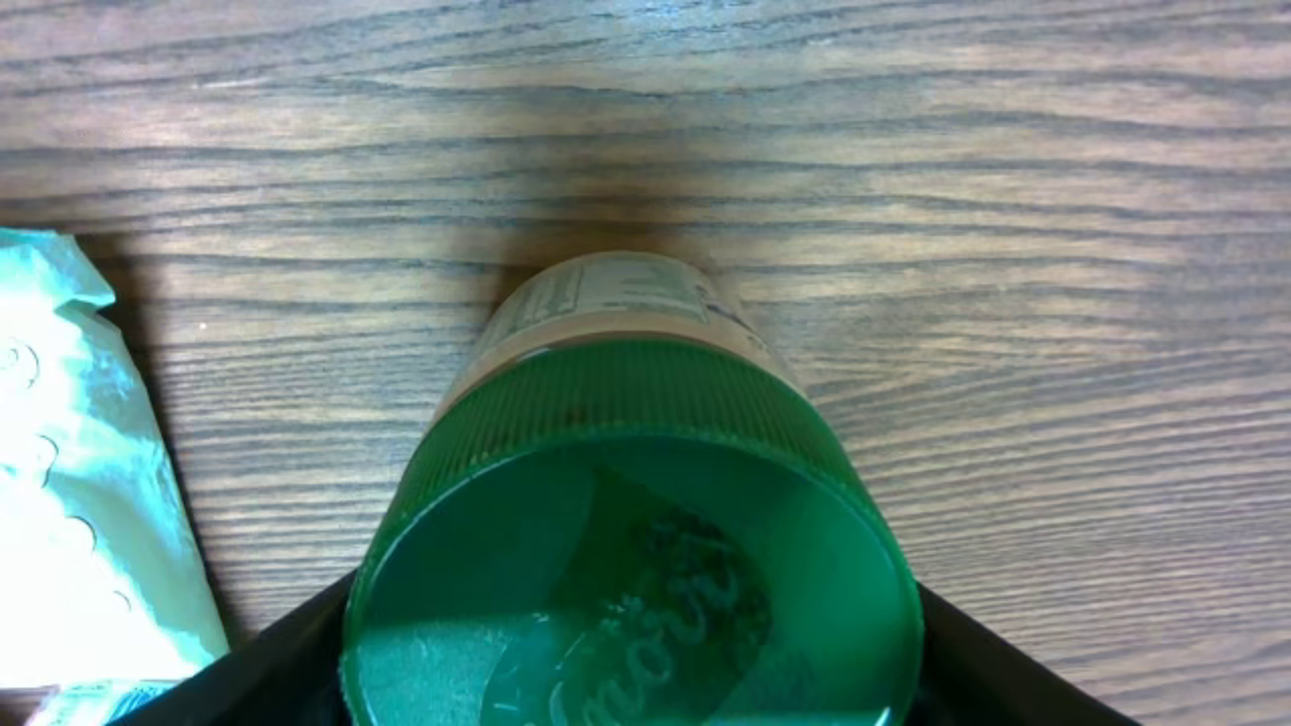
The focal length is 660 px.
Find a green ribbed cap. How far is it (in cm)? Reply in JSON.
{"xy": [634, 567], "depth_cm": 7.2}
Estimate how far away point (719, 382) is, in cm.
7.4
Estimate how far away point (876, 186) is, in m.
0.138
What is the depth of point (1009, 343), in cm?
15.1
